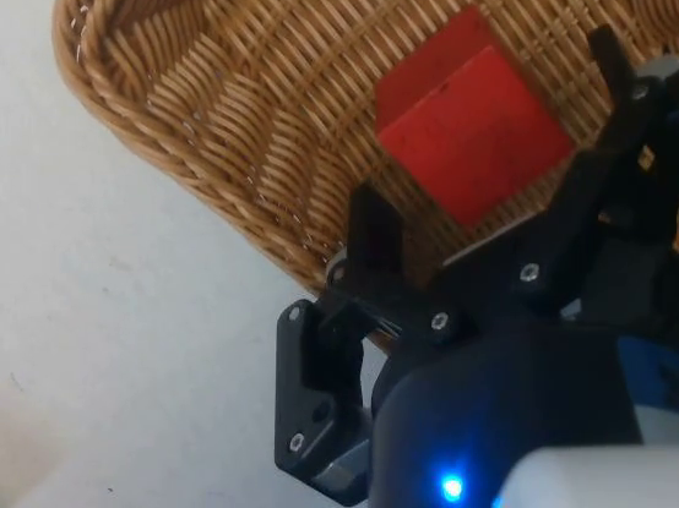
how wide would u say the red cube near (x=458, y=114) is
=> ~4.9 cm.
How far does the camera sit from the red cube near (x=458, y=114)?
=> ~24.2 cm.
